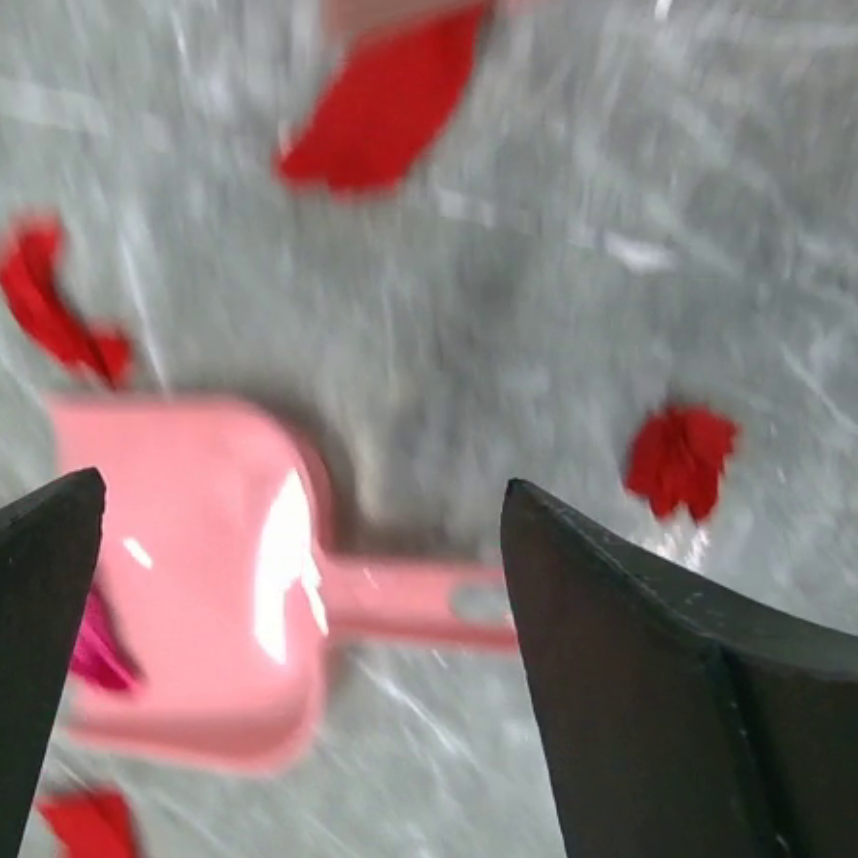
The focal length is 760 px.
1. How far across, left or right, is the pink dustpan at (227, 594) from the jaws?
Left 3.7 cm
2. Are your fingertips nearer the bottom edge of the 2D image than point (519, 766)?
No
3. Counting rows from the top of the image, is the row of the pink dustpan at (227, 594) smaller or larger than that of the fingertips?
Larger
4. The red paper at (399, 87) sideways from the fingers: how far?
Right 2.9 cm
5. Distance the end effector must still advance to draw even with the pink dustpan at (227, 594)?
5.6 cm
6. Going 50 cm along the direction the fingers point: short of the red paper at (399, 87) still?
No
